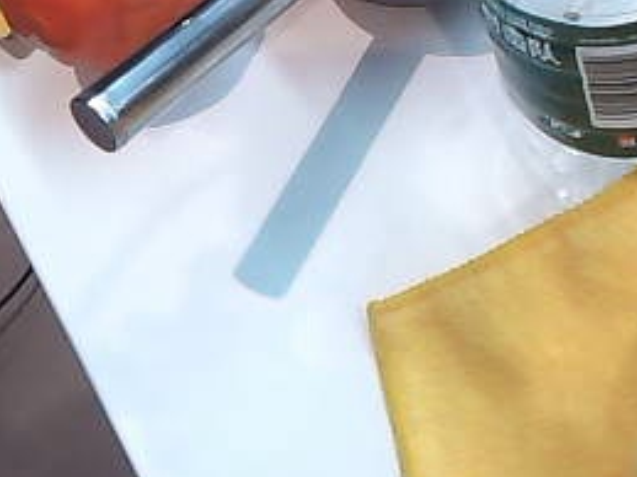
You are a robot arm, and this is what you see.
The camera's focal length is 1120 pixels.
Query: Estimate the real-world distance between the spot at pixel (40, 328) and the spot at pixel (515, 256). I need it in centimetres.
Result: ~110.3 centimeters
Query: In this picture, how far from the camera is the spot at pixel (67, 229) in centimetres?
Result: About 38.4 centimeters from the camera.
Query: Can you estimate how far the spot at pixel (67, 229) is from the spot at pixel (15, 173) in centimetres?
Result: My estimate is 3.7 centimeters.
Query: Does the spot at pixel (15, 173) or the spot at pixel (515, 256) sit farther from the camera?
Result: the spot at pixel (15, 173)
